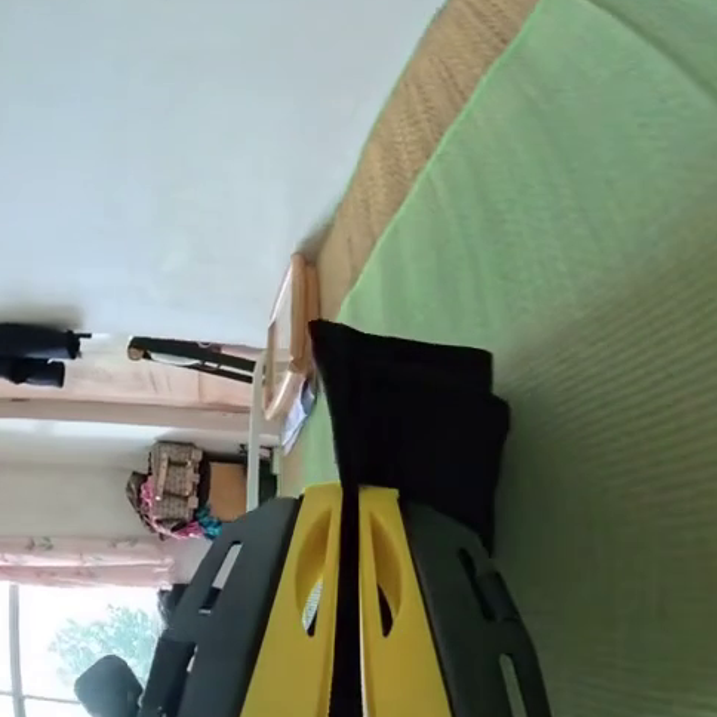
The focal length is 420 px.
The scene depth at point 188,443 is 2930 mm.
Comparing point 608,301 with point 49,222, the nearer to the camera is point 608,301.
Out of point 61,422 and point 295,411, closest to the camera is point 295,411.
Looking through the camera, point 271,286 is about 1448 mm away.
Point 271,286 and point 61,422 sit about 2032 mm from each other.
The scene depth at point 566,150 is 362 mm.
